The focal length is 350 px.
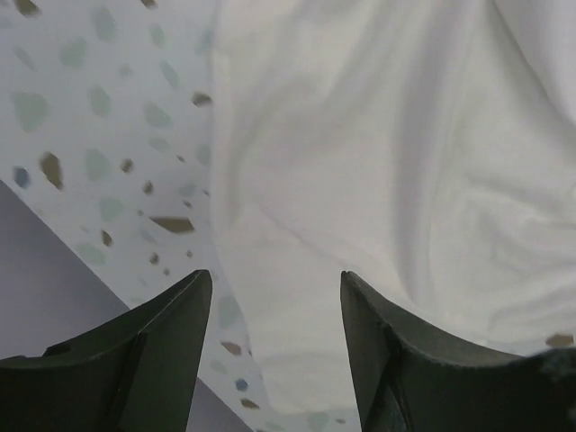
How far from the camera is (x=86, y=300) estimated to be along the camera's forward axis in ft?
0.92

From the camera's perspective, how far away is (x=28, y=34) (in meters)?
0.21

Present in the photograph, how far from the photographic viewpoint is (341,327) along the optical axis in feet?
0.95

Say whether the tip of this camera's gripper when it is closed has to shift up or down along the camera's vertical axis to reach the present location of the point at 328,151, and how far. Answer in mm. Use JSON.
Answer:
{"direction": "up", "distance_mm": 68}

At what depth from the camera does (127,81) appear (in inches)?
8.57

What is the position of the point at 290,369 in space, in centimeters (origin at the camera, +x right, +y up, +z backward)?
(-0.3, -13.5, -31.3)

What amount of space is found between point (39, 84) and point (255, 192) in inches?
6.03

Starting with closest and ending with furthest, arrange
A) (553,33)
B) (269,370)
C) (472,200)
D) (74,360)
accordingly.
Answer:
(74,360) → (553,33) → (472,200) → (269,370)

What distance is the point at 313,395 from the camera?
32.6 centimetres

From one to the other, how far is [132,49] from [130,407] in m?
0.21

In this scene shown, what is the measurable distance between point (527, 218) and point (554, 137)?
56 mm

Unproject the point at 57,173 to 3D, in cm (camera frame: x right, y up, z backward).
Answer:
(-16.8, 3.2, -24.6)

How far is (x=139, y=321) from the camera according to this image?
0.293 ft

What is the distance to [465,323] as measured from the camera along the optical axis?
0.28 m

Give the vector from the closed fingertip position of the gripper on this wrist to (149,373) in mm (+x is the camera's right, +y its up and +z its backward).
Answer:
(-26, -13, 65)

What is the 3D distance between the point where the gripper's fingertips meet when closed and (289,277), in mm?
126

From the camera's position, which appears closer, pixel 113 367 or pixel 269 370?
pixel 113 367

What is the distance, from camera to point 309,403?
331mm

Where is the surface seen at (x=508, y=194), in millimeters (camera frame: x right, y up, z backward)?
(144, 16, -234)

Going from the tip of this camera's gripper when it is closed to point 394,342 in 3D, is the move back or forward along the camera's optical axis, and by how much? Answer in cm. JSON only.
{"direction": "back", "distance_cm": 7.1}

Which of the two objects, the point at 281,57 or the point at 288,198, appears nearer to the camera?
the point at 281,57

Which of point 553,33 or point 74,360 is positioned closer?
point 74,360

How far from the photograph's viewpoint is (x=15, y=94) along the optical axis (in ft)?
0.74

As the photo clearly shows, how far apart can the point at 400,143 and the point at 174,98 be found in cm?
14.6

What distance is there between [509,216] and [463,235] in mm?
33

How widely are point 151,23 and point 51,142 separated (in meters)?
0.11

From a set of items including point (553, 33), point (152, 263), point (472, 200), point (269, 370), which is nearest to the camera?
point (553, 33)
